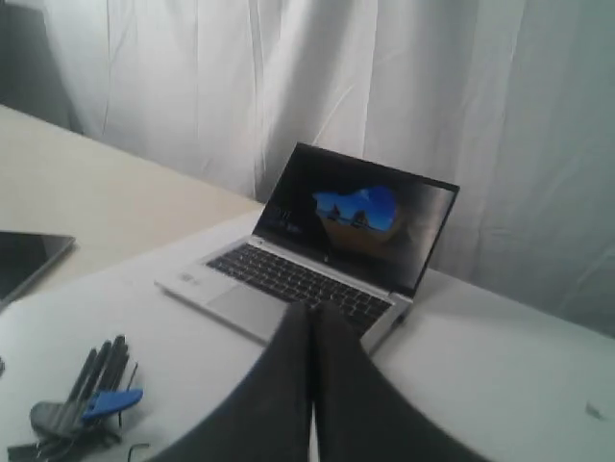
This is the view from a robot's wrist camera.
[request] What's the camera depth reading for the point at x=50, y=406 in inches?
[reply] approx. 17.0 in
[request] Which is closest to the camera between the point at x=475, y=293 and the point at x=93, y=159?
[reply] the point at x=475, y=293
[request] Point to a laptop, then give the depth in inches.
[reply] x=318, y=242, 29.7 in
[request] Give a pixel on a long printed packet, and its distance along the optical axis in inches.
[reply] I'd need a view that shows the long printed packet, and this one doesn't.
